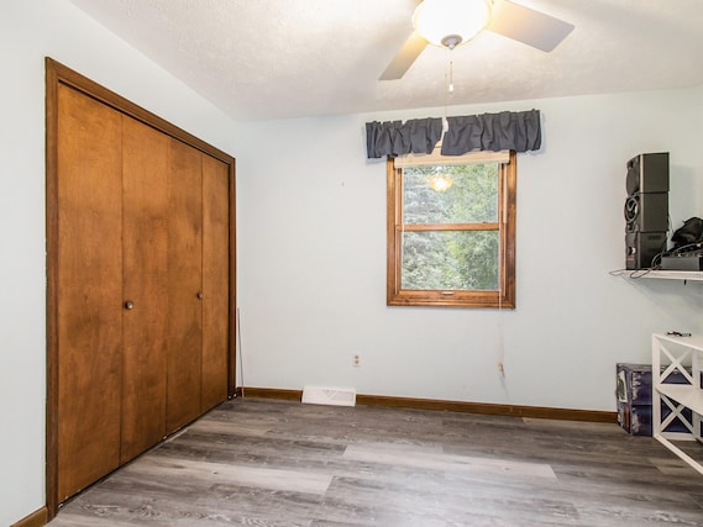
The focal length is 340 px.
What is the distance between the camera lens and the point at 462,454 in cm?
216

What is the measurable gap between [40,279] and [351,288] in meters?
2.04

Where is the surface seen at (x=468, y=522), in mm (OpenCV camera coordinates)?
(552, 1219, 1584)

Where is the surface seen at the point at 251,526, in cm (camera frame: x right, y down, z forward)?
(-47, 123, 159)

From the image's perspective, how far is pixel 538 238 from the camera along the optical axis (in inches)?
107

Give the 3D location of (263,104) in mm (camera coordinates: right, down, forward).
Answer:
(-727, -1324, 2822)

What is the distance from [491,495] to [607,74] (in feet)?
9.11

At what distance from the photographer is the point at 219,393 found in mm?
2981

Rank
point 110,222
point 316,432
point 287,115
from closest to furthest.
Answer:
point 110,222
point 316,432
point 287,115

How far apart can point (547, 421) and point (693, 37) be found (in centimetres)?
266

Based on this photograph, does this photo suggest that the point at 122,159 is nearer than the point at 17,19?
No

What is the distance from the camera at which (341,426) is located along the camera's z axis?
8.44 ft

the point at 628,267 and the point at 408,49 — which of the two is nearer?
the point at 408,49

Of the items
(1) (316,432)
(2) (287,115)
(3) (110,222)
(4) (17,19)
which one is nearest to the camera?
(4) (17,19)

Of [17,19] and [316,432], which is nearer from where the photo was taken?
[17,19]

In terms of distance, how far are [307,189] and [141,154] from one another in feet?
4.33

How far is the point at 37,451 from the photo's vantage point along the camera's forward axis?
1.58m

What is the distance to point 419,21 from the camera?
56.1 inches

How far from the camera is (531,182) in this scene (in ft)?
8.94

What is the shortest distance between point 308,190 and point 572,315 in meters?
2.44

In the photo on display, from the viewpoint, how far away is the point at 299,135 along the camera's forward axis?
10.2 ft

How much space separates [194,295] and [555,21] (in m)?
2.74

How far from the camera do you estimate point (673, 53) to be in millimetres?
2063
